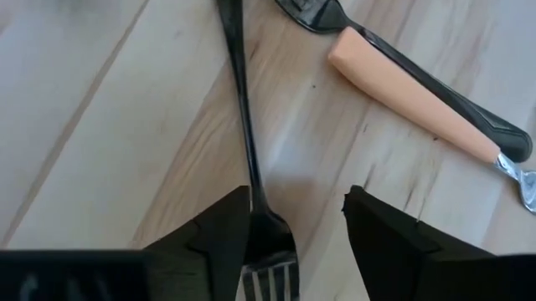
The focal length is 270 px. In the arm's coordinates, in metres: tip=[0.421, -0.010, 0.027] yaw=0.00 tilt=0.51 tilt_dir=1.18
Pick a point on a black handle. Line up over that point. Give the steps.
Black handle: at (512, 139)
Spot straight below the gripper: (282, 194)
Gap right in the picture ≈ 0.137 m
Gap up in the picture ≈ 0.031 m
Picture right, in the arm's axes = (cos(yaw), sin(yaw)) = (cos(0.00), sin(0.00)) = (1.000, 0.000)
Picture up, in the arm's axes = (-sin(yaw), cos(yaw)) = (0.000, 1.000)
Move = gap right · picture right + gap up · picture up = 0.137 · (1.000, 0.000) + 0.031 · (0.000, 1.000) = (0.137, 0.031) m
Goal = tip + move = (0.421, -0.010) + (0.137, 0.031) = (0.558, 0.021) m
Length of the move = √(0.137² + 0.031²) = 0.140 m
Lined up before moving (within 0.02 m)? 0.140 ≥ 0.02, so no
